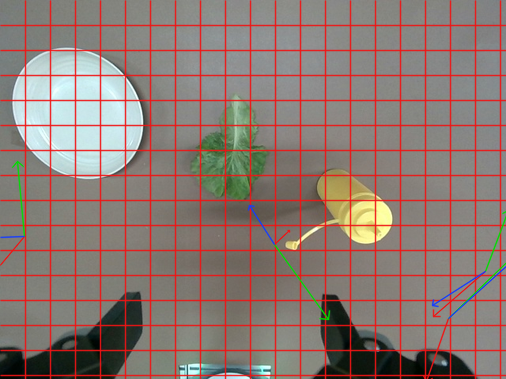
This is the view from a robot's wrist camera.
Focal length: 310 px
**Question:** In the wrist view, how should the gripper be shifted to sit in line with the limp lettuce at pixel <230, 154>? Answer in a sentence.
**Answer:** Move 0.026 m to the left and 0.080 m up.

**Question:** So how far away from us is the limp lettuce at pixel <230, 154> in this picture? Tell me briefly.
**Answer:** About 0.504 m from the camera.

